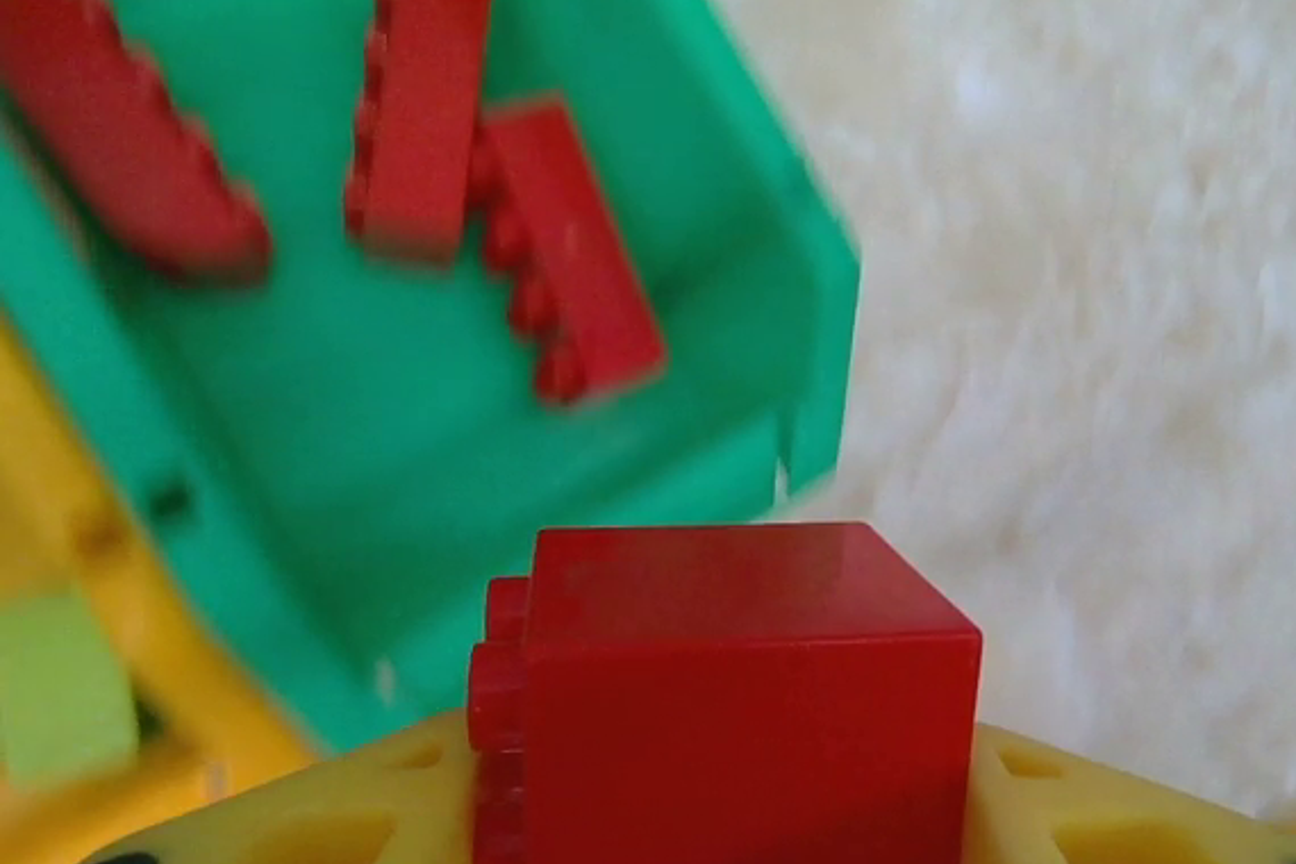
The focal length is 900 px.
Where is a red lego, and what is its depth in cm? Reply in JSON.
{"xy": [735, 708], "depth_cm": 7.1}
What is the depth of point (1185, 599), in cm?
28.1
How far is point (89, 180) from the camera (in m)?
0.162
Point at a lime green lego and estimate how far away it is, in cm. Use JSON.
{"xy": [69, 717], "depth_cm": 15.1}
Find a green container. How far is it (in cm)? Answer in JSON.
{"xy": [330, 444], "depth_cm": 19.6}
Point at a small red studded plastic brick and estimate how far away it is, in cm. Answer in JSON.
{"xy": [405, 194], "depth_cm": 17.9}
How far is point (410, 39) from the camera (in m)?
0.182
